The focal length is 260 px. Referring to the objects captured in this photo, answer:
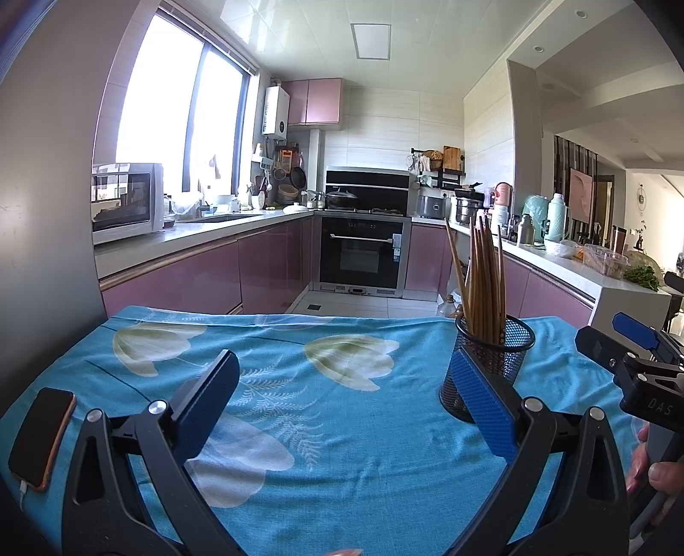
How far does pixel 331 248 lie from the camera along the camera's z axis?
2.493 meters

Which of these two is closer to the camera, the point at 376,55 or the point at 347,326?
the point at 347,326

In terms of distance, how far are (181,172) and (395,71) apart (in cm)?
218.5

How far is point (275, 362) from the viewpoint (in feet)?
1.040

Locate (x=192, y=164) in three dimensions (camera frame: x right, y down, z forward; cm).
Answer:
(-110.2, -80.8, 155.1)

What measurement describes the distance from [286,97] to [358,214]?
1.517m

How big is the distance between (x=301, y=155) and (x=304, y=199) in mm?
556

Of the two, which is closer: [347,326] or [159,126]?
[347,326]

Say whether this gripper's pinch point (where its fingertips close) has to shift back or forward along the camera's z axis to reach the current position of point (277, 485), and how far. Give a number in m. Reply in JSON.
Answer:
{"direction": "forward", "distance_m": 0.023}

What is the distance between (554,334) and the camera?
0.393m

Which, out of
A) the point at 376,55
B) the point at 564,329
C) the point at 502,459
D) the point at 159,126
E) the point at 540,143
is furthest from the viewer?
the point at 376,55

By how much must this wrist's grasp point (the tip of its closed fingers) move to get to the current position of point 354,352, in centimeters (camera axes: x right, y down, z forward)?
(1.4, 7.1, 22.5)

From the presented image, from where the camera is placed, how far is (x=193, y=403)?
0.226 ft

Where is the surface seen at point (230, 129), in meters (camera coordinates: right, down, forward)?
(-1.035, -1.321, 1.950)

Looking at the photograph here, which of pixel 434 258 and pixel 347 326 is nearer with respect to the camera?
pixel 347 326

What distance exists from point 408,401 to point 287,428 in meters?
0.133

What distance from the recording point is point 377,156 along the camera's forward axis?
8.893 ft

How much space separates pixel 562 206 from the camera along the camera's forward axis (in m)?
1.101

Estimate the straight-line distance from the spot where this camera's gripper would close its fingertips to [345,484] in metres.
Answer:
0.135

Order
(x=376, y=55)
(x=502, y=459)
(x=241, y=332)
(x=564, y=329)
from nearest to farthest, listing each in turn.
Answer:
1. (x=502, y=459)
2. (x=241, y=332)
3. (x=564, y=329)
4. (x=376, y=55)

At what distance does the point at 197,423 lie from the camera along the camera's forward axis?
0.221ft

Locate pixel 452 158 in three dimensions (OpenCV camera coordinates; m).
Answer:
(1.209, -1.321, 2.561)

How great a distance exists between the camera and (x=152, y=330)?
33.7 cm

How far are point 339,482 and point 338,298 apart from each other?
2.325m

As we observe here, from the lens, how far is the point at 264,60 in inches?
70.74

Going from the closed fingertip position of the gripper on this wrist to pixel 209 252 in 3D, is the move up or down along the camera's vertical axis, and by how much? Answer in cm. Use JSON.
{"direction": "up", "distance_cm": 12.1}

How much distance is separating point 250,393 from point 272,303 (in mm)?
1426
